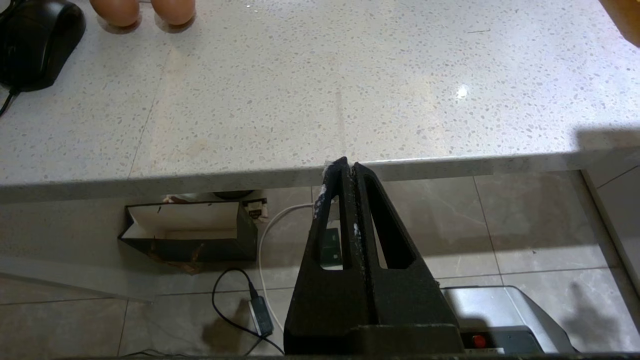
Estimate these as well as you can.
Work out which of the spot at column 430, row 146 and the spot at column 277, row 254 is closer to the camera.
Should be the spot at column 430, row 146.

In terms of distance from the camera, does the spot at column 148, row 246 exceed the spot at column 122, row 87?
Yes

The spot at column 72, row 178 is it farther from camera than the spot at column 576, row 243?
No

